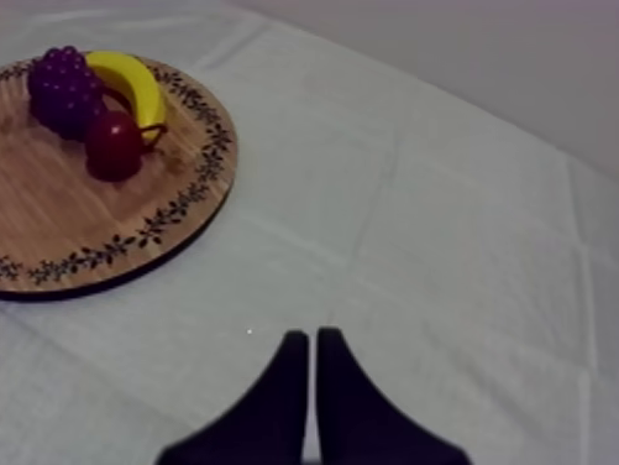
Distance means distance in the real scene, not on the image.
Point [394, 24] and point [449, 150] are 20.1 centimetres apart.
Point [87, 327] and point [225, 400] are 9.5 centimetres apart.
Point [320, 290] and point [466, 48] are 40.9 centimetres apart.
Of point [394, 24] and point [449, 150], the one with the larger depth is point [394, 24].
Checking point [555, 440] against point [466, 48], the one with less depth is point [555, 440].
Measured from the camera, the closer of point [87, 327] and point [320, 290] is point [87, 327].
